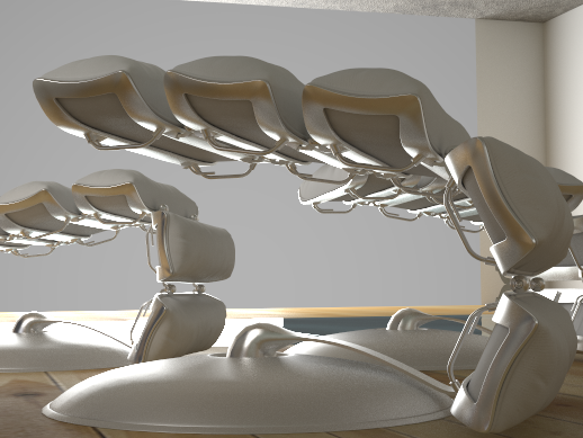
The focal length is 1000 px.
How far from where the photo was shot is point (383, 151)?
1.18 metres

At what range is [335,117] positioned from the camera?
3.46 ft

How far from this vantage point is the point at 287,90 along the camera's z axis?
111 centimetres

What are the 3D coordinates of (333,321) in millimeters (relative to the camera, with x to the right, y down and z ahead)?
(194, 477, 4648)

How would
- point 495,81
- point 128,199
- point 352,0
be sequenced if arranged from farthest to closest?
1. point 495,81
2. point 352,0
3. point 128,199

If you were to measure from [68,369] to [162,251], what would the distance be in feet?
1.02

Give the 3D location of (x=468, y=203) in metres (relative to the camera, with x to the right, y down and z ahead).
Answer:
(0.36, -0.03, 2.04)

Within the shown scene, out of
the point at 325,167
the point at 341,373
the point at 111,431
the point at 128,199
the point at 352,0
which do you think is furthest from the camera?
the point at 352,0

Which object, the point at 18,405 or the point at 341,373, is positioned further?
the point at 18,405

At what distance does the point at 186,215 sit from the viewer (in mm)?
2253

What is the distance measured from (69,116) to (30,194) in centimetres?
74

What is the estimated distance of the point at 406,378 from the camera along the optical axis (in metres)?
1.26

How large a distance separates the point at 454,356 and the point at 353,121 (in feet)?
0.89

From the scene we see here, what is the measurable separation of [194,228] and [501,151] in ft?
3.31

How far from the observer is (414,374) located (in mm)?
1247

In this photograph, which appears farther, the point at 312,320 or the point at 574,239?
the point at 312,320

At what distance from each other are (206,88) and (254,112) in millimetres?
58

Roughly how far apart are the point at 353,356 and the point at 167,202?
1.68 feet

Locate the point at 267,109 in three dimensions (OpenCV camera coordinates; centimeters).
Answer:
(-3, -12, 107)

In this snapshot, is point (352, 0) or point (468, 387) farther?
point (352, 0)

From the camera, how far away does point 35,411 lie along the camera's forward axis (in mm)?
1256

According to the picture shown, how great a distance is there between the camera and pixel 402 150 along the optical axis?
1137 millimetres

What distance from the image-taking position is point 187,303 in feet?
6.62
